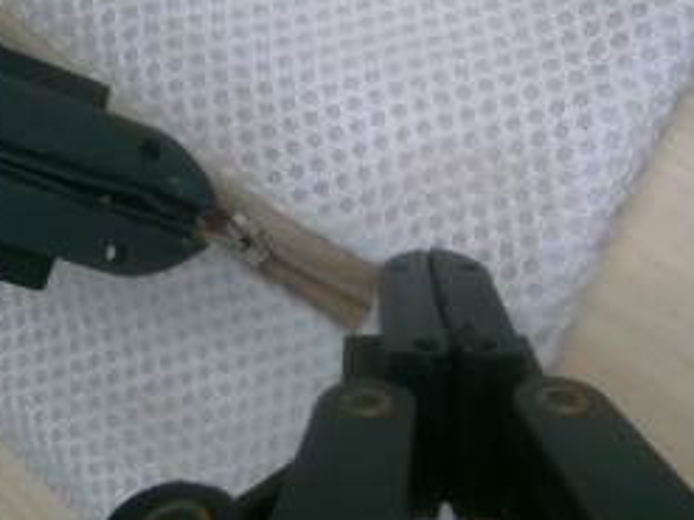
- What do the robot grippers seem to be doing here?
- Working a zipper on a mesh bag
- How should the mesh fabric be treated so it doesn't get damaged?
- Gently, without snagging it
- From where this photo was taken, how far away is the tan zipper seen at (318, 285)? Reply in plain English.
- 4.4 in, roughly.
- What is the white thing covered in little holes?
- A mesh fabric bag
